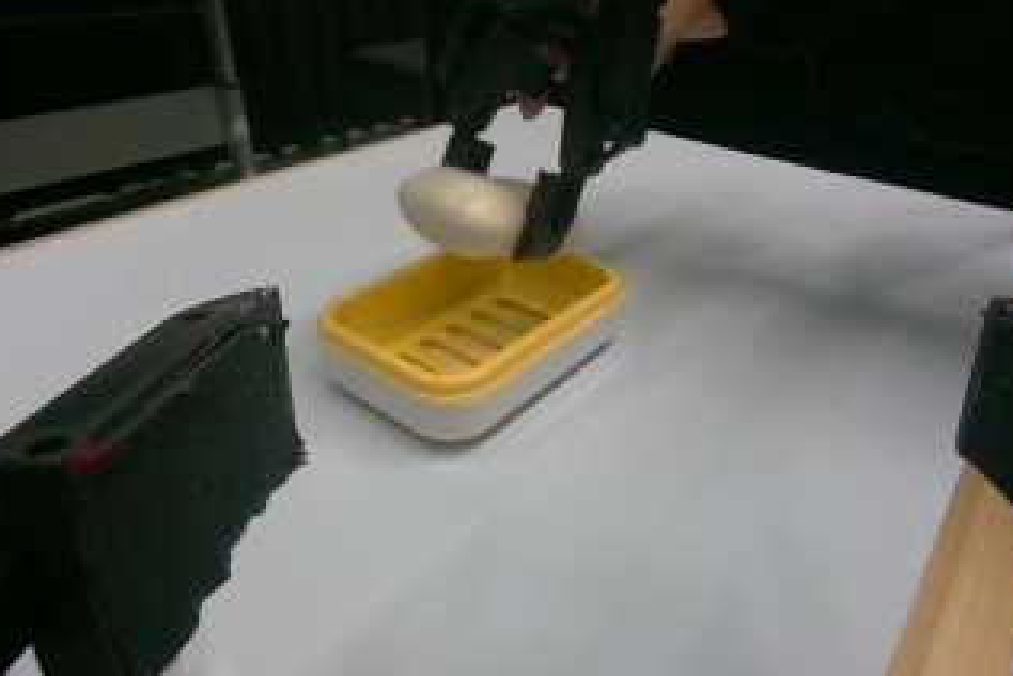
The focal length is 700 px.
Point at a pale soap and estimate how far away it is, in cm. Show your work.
Pixel: (472, 213)
Edge pixels: (399, 200), (522, 224)
Apparent size = sqrt((522 - 399)^2 + (224 - 200)^2) = 125 px
Actual size: about 4.9 cm
Depth = focal length * actual size / apparent size = 700 * 4.9 / 125 = 27.4 cm
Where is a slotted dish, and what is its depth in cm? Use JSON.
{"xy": [469, 341], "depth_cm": 33.0}
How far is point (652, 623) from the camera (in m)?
0.21
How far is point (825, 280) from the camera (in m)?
0.42
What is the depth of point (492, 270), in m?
0.38
